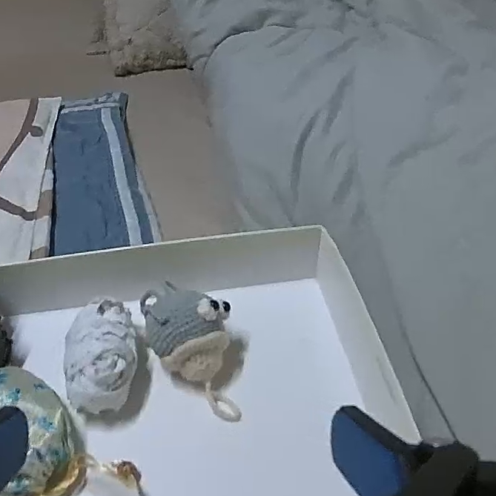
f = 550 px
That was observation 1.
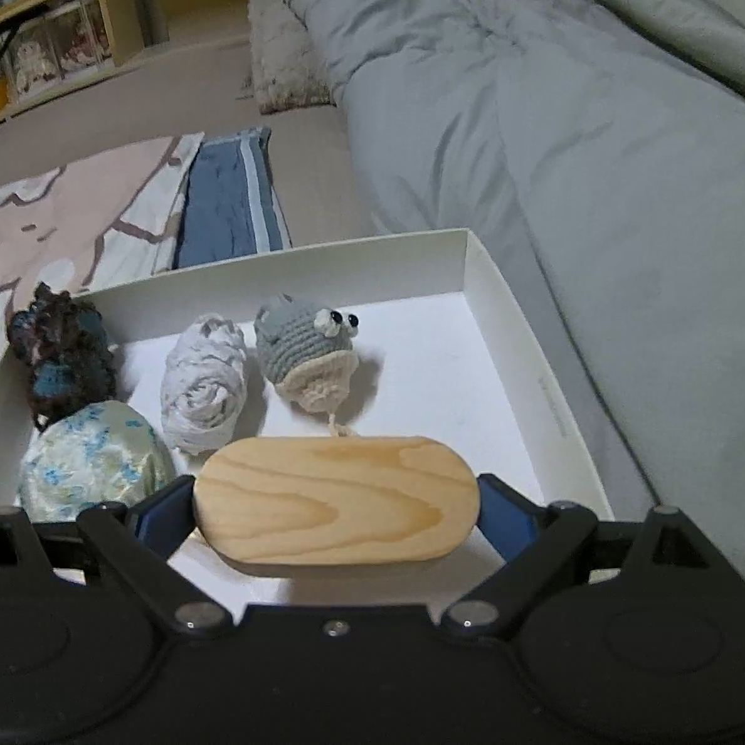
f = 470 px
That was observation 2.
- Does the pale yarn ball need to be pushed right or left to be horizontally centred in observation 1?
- right
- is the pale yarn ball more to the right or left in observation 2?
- left
